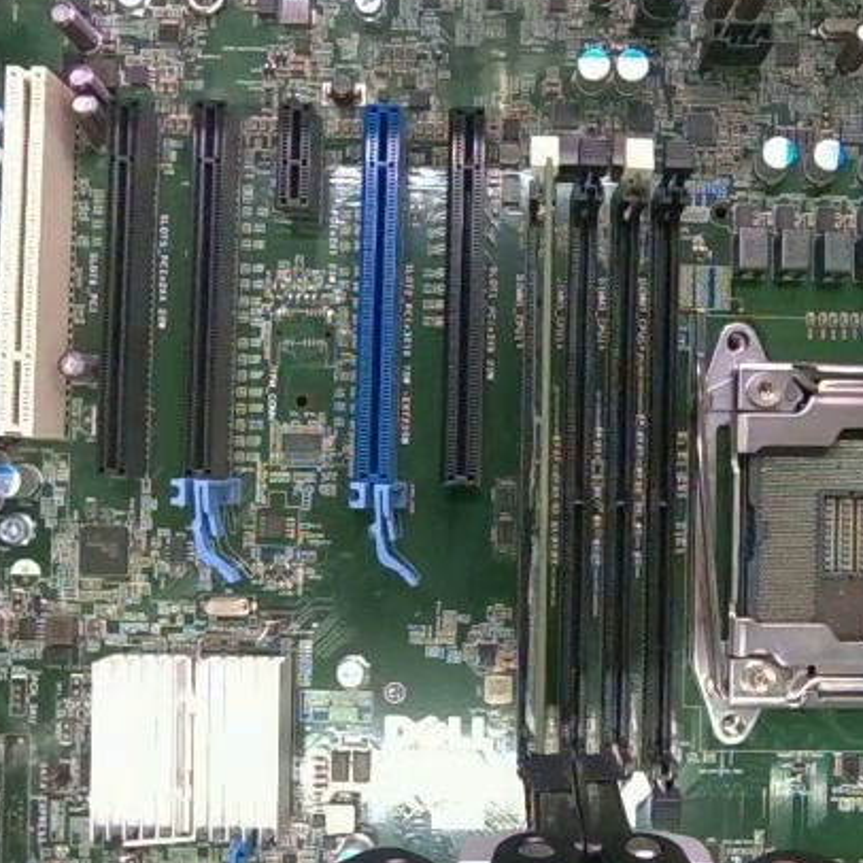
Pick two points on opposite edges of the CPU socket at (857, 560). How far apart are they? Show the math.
Actual span ~ 8.3 cm
Edge pixels: (856, 705), (859, 365)
Apparent span = sqrt((859 - 856)**2 + (705 - 365)**2) = 340 px
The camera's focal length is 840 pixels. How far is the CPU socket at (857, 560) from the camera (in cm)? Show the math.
Distance = focal length * actual span / apparent span = 840 * 8.3 / 340 = 20.5 cm
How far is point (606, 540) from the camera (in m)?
0.205
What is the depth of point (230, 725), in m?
0.194
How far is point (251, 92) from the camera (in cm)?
20.7
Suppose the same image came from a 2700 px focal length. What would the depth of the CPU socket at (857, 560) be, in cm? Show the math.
Distance = focal length * actual span / apparent span = 2700 * 8.3 / 340 = 65.9 cm
